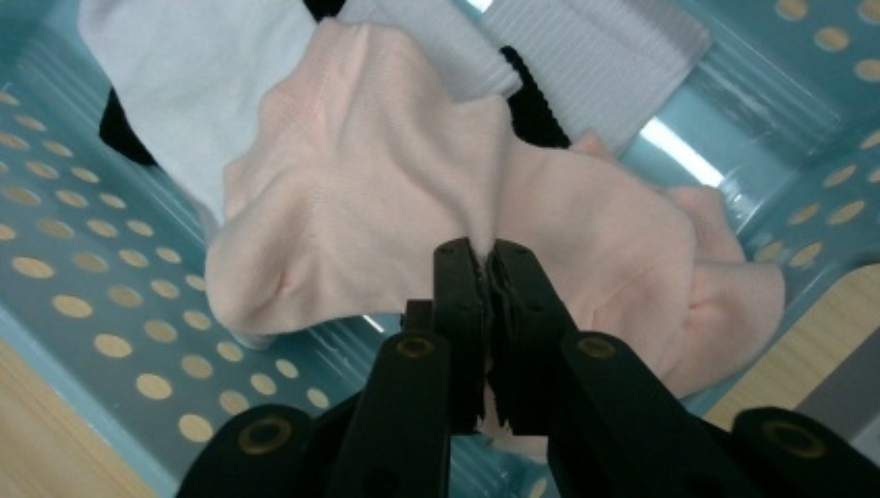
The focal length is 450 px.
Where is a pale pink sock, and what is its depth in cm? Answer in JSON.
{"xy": [364, 187], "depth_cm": 11.3}
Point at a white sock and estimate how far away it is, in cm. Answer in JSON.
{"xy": [167, 63], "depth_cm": 17.0}
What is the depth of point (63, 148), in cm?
16.9
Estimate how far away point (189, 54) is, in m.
0.17
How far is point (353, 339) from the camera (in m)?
0.17
